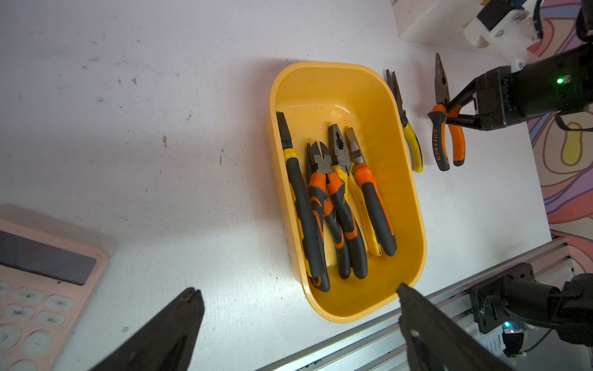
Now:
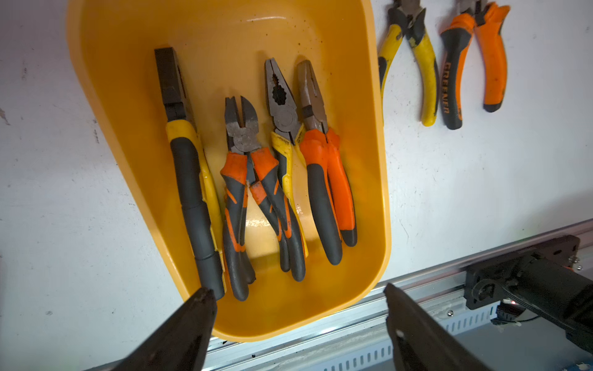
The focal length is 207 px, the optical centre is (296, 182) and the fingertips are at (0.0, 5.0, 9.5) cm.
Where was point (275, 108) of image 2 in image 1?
[337, 150]
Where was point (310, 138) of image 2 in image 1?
[362, 167]
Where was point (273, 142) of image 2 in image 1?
[337, 171]
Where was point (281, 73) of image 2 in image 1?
[340, 132]
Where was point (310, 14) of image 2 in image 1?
[351, 105]
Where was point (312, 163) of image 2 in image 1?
[366, 182]
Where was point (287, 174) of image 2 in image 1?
[346, 193]
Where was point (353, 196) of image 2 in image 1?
[389, 212]
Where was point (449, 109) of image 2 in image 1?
[440, 157]
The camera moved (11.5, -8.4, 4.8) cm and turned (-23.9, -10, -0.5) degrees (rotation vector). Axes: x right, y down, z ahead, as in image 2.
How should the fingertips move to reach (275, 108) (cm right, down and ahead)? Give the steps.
Match in image 1: (337, 150)
Lens distortion: small
Without the rotation = (337, 150) rotated by (23.9, 10, 0.5) degrees = (389, 44)
Shift in x = 389 − 275 = 114 px
Pixels from centre = 389 − 296 = 93 px
Depth = (focal length × move right − pixels from centre × move ahead) / shift = (207 × 11.5 − 93 × 4.8) / 114 = (2380.5 − 446.4) / 114 = 1934.1 / 114 = 17.0 cm
Right of the camera ≈ -1.7 cm
Down from the camera ≈ -5.7 cm
Offset = (right, down, depth) − fingertips = (-1.7, -5.7, 17.0) − (0.0, 5.0, 9.5) = (-1.7, -10.7, 7.5) cm
Would the fingertips close on that exact spot? no
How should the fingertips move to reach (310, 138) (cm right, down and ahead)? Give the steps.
Match in image 1: (362, 167)
Lens distortion: small
Without the rotation = (362, 167) rotated by (23.9, 10, 0.5) degrees = (418, 67)
Shift in x = 418 − 310 = 108 px
Pixels from centre = 418 − 296 = 122 px
Depth = (focal length × move right − pixels from centre × move ahead) / shift = (207 × 11.5 − 122 × 4.8) / 108 = (2380.5 − 585.6) / 108 = 1794.9 / 108 = 16.6 cm
Right of the camera ≈ 1.1 cm
Down from the camera ≈ -3.3 cm
Offset = (right, down, depth) − fingertips = (1.1, -3.3, 16.6) − (0.0, 5.0, 9.5) = (1.1, -8.3, 7.1) cm
Would the fingertips close on that exact spot? no
